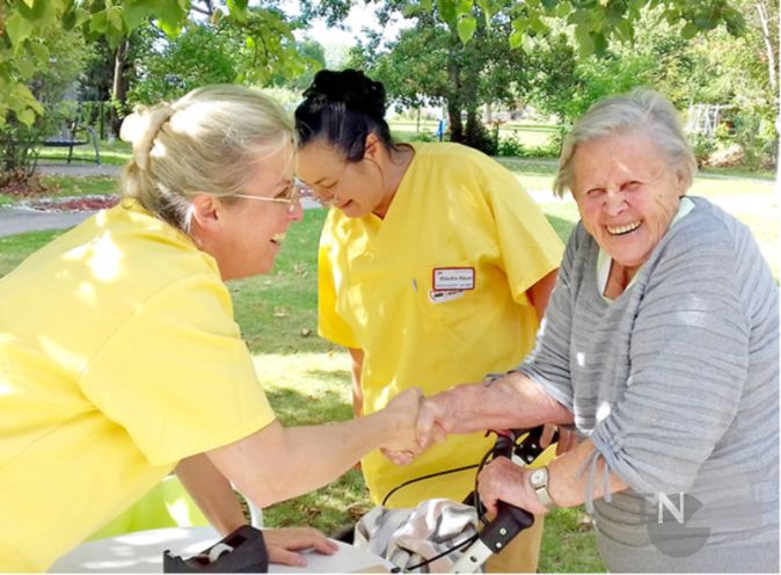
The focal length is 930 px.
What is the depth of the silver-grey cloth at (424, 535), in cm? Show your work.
Endpoints: (353, 539), (476, 534)
Actual size ≈ 30.5 cm
Size in pixels = √((476 - 353)² + (539 - 534)²) = 123 px
Depth = focal length · actual size / size in pixels = 930 · 30.5 / 123 = 230.6 cm
